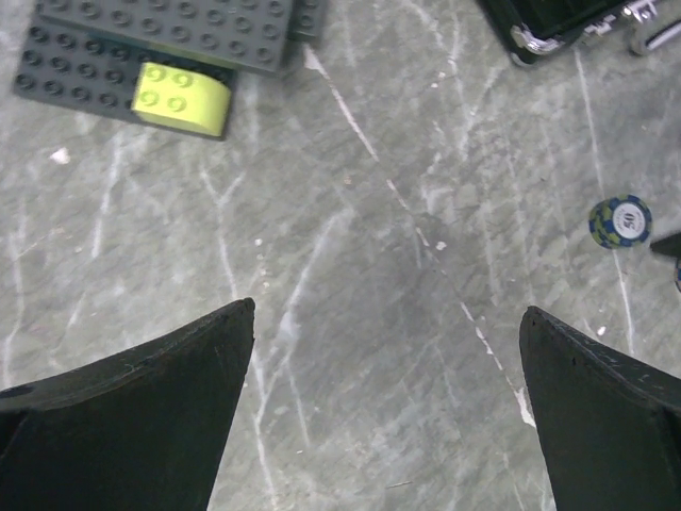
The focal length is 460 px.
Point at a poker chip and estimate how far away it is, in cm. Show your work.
Position in the image: (619, 223)
Edge pixels: (589, 230), (650, 215)
Size in the image = sqrt((650 - 589)^2 + (230 - 215)^2) = 63 px
True size: about 4.5 cm
Depth = focal length * true size / size in the image = 460 * 4.5 / 63 = 32.9 cm
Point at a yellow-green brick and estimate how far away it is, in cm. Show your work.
Position in the image: (181, 100)
Edge pixels: (175, 128), (188, 71)
Size in the image = sqrt((188 - 175)^2 + (128 - 71)^2) = 58 px
True size: about 3.6 cm
Depth = focal length * true size / size in the image = 460 * 3.6 / 58 = 28.6 cm
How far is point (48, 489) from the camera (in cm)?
6.5
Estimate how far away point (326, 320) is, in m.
0.317
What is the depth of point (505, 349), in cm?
33.9
